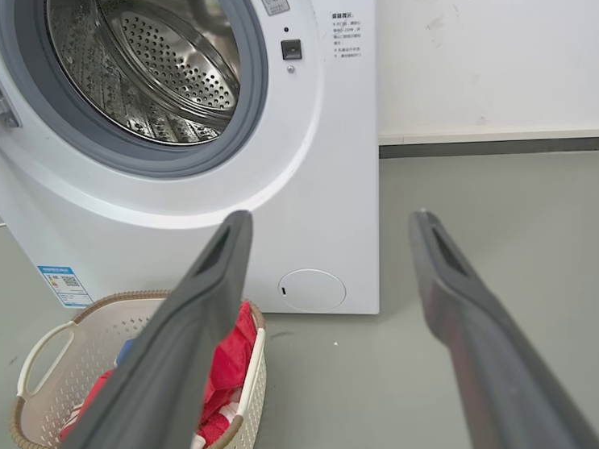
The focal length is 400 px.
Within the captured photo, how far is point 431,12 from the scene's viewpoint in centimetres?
90.2

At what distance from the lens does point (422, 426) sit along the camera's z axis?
1.888 ft

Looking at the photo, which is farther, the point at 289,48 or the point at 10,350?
the point at 10,350

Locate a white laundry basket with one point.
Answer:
[52, 350]

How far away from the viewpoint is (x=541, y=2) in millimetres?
854

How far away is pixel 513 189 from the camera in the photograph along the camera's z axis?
974 millimetres

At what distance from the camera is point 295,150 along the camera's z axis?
525mm

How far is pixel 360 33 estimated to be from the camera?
15.93 inches

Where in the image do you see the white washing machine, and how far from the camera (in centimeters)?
(326, 180), 53.0 centimeters

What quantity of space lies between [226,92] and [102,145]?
1.187ft

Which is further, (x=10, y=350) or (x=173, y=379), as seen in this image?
(x=10, y=350)

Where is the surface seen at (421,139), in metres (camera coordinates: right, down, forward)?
(0.343, -0.243, 1.099)

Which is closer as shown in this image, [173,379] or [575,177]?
[173,379]

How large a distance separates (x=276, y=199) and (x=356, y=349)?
30.7 cm

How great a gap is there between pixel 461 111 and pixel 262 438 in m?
0.909

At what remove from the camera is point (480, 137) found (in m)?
1.073

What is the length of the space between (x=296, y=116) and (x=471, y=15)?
0.676 metres

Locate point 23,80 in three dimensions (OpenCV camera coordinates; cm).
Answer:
(-36.2, -19.0, 52.5)

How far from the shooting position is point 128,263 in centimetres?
69.0
